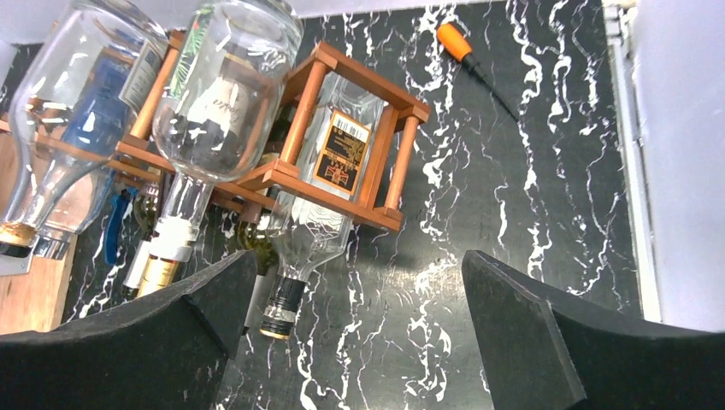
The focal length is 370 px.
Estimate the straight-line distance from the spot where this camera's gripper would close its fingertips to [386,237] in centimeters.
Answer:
34.9

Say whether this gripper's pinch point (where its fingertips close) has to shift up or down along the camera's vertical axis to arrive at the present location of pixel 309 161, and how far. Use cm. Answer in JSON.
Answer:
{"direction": "up", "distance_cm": 6.3}

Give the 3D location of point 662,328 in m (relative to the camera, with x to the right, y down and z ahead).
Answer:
(0.058, 0.023, 0.071)

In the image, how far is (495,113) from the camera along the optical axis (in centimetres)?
51.8

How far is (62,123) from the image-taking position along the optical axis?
33.4 cm

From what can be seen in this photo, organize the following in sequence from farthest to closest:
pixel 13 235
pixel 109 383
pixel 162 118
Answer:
1. pixel 13 235
2. pixel 162 118
3. pixel 109 383

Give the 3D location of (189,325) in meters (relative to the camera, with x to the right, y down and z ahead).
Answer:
(-0.043, 0.029, 0.092)

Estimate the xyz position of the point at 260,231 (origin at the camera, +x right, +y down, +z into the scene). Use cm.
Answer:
(-11.7, 2.5, 42.3)

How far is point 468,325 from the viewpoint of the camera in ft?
1.458

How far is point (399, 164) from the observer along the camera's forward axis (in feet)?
1.146

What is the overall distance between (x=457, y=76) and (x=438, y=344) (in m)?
0.378

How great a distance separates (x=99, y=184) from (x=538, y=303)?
497mm

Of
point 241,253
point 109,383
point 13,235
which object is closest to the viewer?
point 109,383

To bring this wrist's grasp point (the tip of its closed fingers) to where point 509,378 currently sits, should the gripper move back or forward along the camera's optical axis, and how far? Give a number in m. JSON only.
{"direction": "back", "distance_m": 0.045}

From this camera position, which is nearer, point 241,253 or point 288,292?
point 241,253

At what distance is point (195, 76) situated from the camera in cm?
29.0

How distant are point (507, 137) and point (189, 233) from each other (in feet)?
1.348

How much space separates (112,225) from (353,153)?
17.60 inches

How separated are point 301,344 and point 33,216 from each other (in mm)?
311

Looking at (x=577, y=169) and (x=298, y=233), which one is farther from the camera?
(x=577, y=169)

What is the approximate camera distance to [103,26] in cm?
34.6

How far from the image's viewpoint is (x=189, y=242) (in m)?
0.318

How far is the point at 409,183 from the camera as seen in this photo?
51.3 cm

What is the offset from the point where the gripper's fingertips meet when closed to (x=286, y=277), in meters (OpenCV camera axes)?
(-0.068, 0.044, 0.192)

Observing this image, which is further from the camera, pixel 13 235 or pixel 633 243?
pixel 633 243

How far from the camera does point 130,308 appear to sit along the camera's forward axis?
0.281 ft
